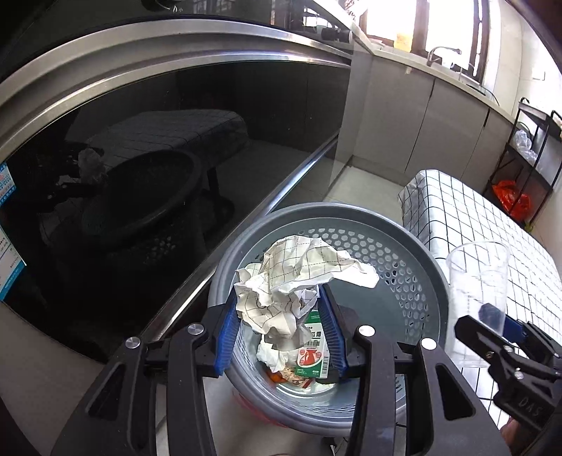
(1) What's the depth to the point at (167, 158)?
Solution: 174 mm
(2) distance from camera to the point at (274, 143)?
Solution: 344 mm
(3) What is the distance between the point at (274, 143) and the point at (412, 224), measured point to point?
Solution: 332 mm
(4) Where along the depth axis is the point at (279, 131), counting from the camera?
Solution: 338 mm
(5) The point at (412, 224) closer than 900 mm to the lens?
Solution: Yep
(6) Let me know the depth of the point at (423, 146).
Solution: 958 mm
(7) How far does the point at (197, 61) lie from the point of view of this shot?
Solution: 136 mm
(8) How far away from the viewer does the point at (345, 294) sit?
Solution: 346 mm
